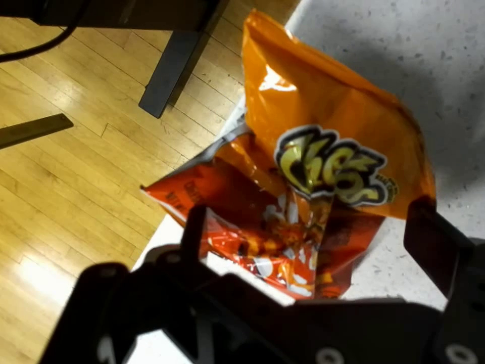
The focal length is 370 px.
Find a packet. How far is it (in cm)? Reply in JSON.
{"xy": [318, 170], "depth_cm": 14.0}
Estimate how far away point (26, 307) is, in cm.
160.1
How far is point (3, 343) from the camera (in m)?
1.729
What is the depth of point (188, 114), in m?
1.126
